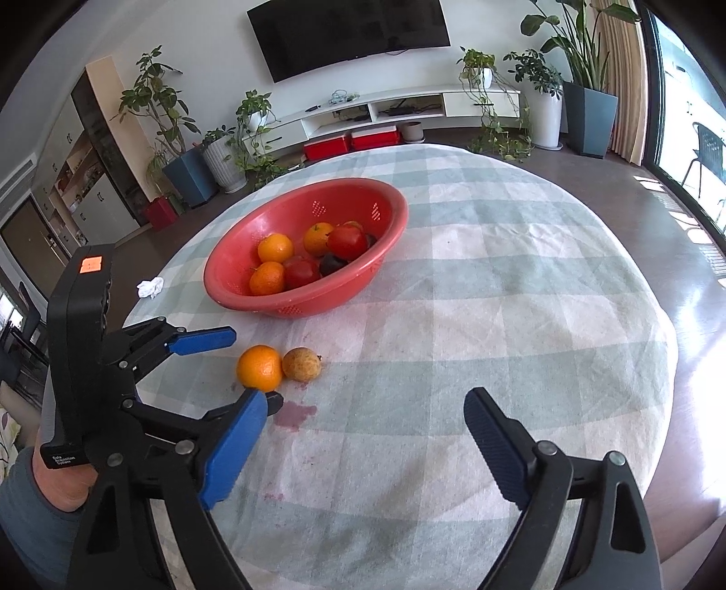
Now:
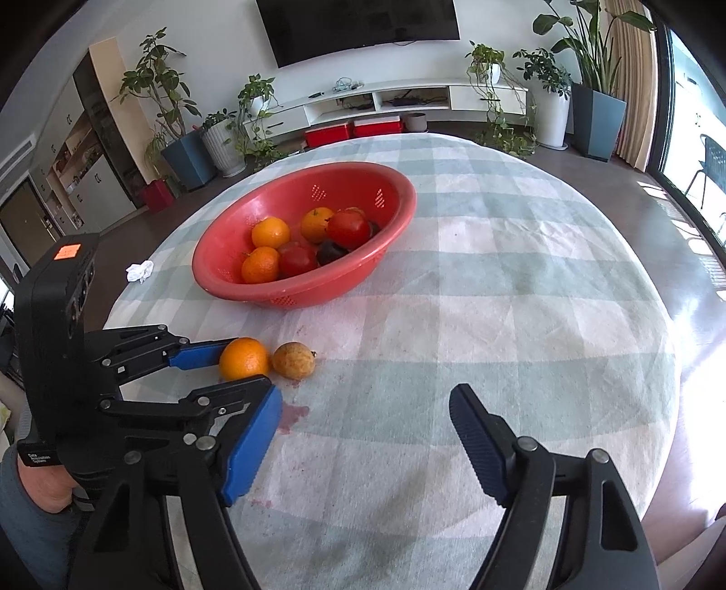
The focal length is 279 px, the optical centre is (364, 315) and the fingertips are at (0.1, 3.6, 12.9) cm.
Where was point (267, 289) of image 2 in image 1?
[275, 300]
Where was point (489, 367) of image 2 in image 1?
[482, 363]
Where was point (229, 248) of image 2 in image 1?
[237, 263]
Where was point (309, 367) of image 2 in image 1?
[316, 369]
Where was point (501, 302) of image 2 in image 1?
[491, 303]
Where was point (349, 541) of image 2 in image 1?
[355, 528]
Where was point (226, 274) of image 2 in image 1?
[236, 288]
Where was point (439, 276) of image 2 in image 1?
[433, 282]
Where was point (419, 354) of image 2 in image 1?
[416, 354]
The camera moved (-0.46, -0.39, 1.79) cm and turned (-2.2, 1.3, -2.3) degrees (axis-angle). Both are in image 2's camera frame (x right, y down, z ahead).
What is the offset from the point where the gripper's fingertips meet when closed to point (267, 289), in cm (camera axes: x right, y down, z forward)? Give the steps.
In image 1: (275, 300)
Lens distortion: small
Corrected for the turn = (275, 300) rotated by (2.2, -1.3, 2.3) degrees = (269, 285)
Parallax in y = 285 - 289 = -4 px, too small to triangulate
Estimated depth ≈ 15.5 cm
Right of the camera ≈ -5.6 cm
Down from the camera ≈ -1.5 cm
From the fingertips = (right, down, depth) - fingertips = (-5.6, -1.5, 15.5) - (0.1, 3.6, 12.9) = (-5.7, -5.1, 2.6) cm
If I closed now, would that point be between the fingertips? no
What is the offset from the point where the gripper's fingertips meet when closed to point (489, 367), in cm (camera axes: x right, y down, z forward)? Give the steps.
In image 1: (482, 363)
Lens distortion: too large to triangulate
Estimated depth ≈ 16.2 cm
Right of the camera ≈ 8.0 cm
Down from the camera ≈ 3.3 cm
From the fingertips = (right, down, depth) - fingertips = (8.0, 3.3, 16.2) - (0.1, 3.6, 12.9) = (7.9, -0.3, 3.3) cm
If I closed now, would that point be between the fingertips? no
